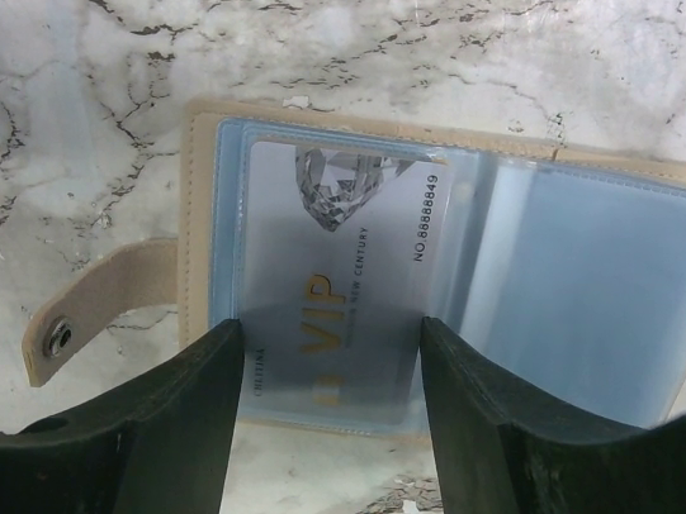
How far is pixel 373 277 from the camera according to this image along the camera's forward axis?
144 mm

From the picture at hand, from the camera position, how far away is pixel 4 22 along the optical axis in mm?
133

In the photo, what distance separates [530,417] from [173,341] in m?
0.12

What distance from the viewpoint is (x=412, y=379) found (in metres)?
0.16

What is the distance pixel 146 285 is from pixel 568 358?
5.03 inches

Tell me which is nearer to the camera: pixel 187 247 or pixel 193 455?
pixel 193 455

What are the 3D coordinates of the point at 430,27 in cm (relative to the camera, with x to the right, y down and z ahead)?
(2.3, -6.0, 12.9)

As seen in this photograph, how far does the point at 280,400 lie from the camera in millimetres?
160

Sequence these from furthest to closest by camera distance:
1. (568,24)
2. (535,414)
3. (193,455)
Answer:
(568,24)
(193,455)
(535,414)

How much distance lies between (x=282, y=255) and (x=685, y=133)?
0.385 ft

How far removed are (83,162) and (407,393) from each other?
0.392 feet

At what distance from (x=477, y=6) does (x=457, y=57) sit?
0.01 metres

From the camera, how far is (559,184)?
132mm

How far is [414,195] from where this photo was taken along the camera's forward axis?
0.14m

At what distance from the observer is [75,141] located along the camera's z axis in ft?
0.47

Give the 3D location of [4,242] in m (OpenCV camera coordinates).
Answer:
(-0.104, -0.004, 0.154)

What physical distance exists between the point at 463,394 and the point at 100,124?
12.0 centimetres

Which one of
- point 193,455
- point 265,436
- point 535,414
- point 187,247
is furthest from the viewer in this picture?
point 265,436

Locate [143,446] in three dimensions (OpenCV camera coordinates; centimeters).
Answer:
(-3.0, 2.9, 7.6)

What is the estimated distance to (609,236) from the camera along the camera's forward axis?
133mm

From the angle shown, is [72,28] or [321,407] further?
[321,407]

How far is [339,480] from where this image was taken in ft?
0.59

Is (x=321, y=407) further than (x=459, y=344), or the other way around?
(x=321, y=407)
